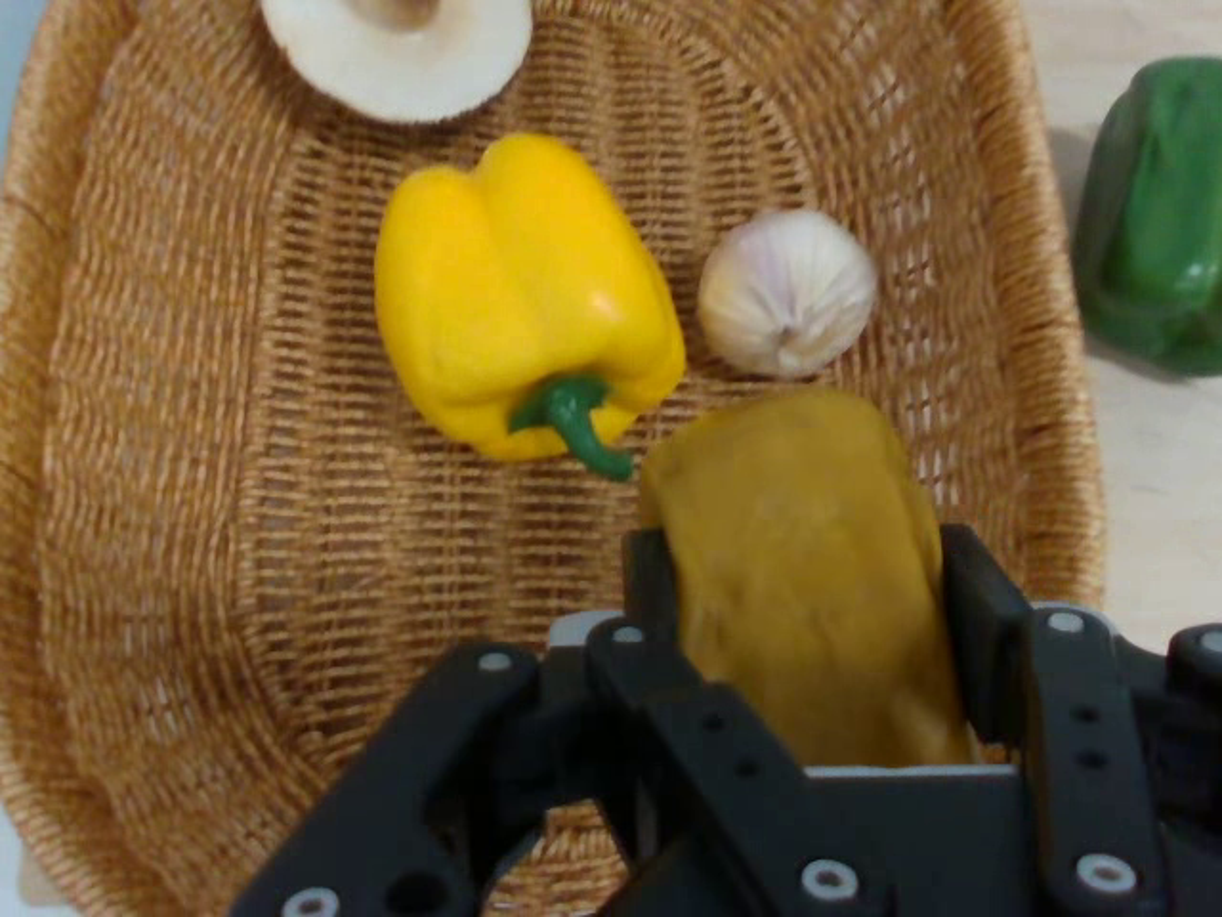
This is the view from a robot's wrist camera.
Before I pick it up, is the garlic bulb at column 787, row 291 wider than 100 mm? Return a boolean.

false

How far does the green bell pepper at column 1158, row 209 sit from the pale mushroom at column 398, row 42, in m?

0.220 m

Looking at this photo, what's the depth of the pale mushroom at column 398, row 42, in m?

0.343 m

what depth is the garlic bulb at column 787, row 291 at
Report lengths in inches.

12.2 in

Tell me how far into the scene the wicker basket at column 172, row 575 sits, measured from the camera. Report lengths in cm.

31.6 cm

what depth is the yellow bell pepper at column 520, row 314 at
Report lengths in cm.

28.0 cm

